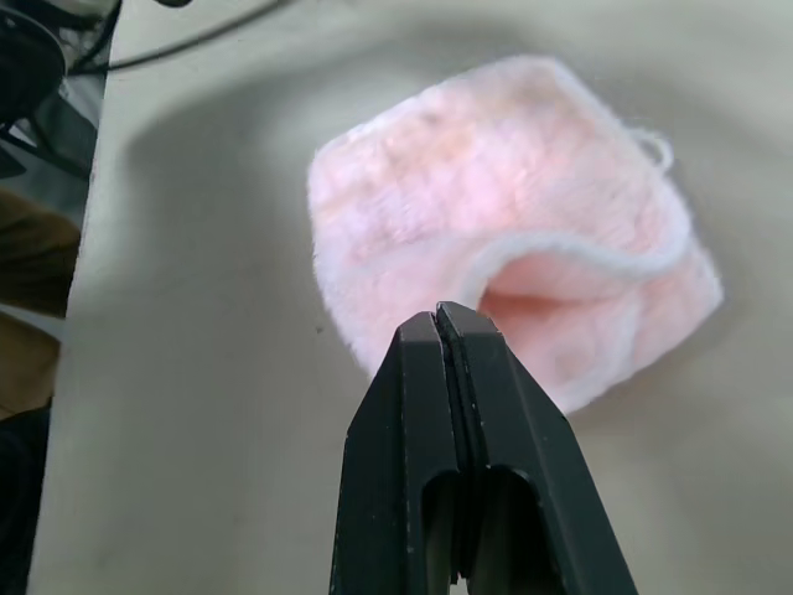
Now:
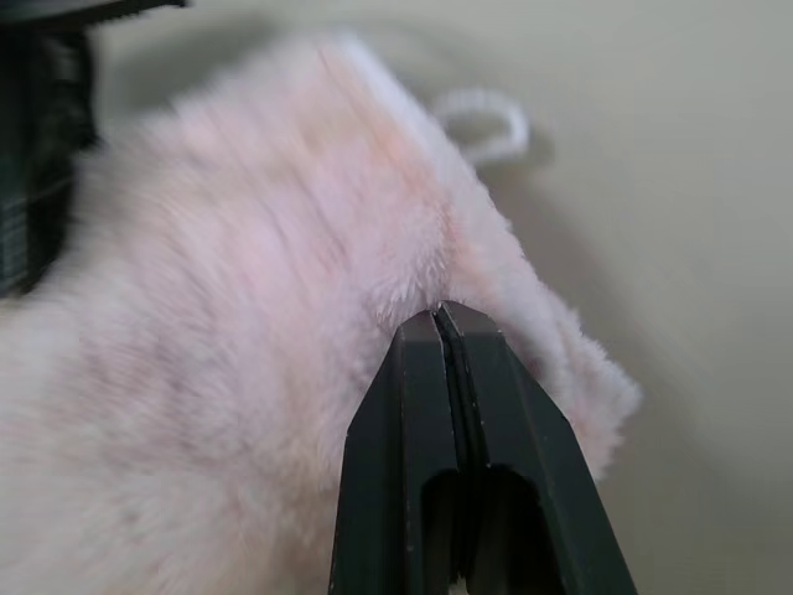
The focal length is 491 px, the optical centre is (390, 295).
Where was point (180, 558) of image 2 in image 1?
hidden
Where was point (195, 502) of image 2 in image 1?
hidden
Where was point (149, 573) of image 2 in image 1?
hidden
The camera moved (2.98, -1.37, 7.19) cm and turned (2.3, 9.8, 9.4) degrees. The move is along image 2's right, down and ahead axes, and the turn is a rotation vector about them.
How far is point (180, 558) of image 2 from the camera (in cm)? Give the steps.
Same point in image 1: hidden, so can't triangulate
Depth ~ 7.4 cm
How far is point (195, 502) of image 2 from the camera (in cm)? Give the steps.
Same point in image 1: hidden, so can't triangulate
Depth ~ 7.8 cm
